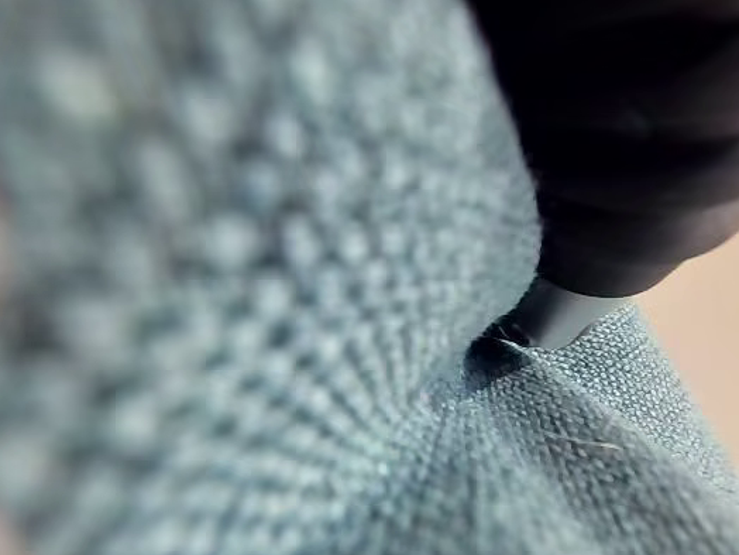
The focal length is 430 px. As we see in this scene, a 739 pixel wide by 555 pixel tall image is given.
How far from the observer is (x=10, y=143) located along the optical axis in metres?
0.03

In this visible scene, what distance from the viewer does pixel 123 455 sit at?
3.0 cm

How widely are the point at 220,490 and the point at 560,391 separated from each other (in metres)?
0.09

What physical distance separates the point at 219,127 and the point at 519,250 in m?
0.06

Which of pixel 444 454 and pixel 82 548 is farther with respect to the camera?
pixel 444 454

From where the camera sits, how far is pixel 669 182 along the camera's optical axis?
0.07m

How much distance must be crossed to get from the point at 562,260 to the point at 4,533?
0.314 feet

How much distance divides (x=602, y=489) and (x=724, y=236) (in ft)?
0.19

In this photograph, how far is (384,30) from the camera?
0.04 metres

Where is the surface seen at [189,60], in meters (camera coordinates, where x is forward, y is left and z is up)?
(0.030, 0.012, 0.015)

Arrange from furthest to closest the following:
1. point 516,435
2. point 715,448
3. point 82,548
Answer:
point 715,448 > point 516,435 > point 82,548

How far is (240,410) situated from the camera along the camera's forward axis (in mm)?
35

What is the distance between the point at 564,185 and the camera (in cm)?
8.8

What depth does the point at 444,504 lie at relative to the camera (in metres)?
0.07

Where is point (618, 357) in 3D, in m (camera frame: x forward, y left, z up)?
(0.114, -0.069, -0.022)

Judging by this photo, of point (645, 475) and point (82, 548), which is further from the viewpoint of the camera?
point (645, 475)

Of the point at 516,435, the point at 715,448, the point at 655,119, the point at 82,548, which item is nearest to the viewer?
the point at 82,548

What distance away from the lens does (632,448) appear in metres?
0.09

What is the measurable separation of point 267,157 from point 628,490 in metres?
0.10

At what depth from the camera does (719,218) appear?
71mm

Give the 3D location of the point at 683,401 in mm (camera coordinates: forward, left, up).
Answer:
(117, -90, -35)

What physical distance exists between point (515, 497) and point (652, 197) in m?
0.06

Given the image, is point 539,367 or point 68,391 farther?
point 539,367
